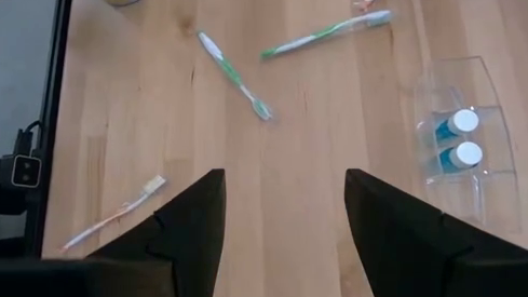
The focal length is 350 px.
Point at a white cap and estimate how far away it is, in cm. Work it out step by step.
Position in the image: (463, 121)
Edges: (449, 120), (478, 120)
Size in the image = 478 − 449 = 29 px
Real size ≈ 2.7 cm
Depth = focal length × real size / size in the image = 350 × 2.7 / 29 = 32.6 cm
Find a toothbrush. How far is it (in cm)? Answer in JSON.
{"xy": [261, 109], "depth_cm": 48.3}
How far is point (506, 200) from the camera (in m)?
0.402
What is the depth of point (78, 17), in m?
0.603
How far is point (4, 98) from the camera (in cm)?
165.1
